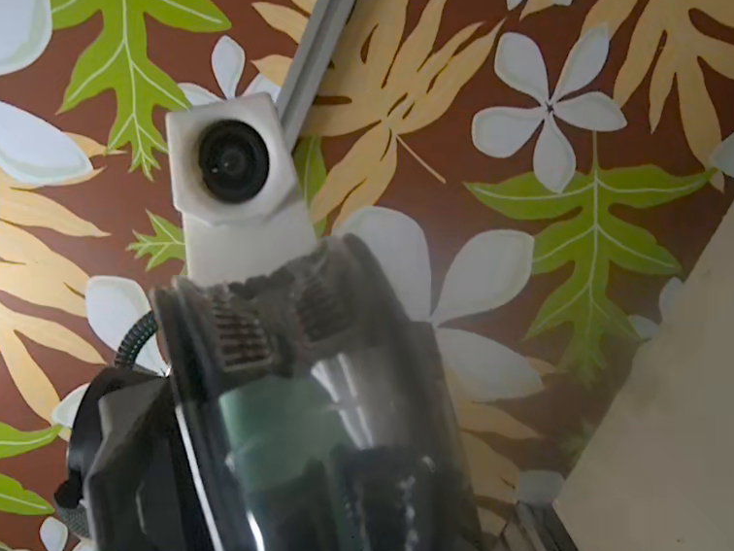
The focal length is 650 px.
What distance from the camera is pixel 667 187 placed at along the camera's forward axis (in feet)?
2.238

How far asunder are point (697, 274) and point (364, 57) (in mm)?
363

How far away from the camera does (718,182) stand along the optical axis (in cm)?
68.6

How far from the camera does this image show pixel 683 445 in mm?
550

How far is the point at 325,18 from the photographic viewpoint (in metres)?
0.597

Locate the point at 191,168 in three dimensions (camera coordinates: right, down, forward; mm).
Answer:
(-50, -28, 187)

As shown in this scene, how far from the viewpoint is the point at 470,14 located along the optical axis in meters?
0.632

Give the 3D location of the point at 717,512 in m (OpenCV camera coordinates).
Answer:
(0.258, 0.166, 0.488)

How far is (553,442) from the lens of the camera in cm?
72.5

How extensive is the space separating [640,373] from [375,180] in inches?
12.27

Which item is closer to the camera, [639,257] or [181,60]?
[181,60]

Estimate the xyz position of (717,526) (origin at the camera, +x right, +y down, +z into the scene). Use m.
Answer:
(0.256, 0.173, 0.482)

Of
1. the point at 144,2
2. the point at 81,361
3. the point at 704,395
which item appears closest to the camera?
the point at 704,395

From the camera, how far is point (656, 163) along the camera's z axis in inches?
26.67

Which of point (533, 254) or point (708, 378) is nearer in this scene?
point (708, 378)

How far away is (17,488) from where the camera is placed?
2.201 feet

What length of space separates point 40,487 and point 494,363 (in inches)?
19.95

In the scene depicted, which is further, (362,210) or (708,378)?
(362,210)

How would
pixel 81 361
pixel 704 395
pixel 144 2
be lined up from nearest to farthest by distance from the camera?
pixel 704 395 → pixel 144 2 → pixel 81 361

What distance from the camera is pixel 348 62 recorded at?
62.9cm

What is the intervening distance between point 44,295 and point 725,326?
629 millimetres

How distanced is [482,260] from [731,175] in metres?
0.257

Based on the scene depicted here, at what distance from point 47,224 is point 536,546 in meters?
0.581
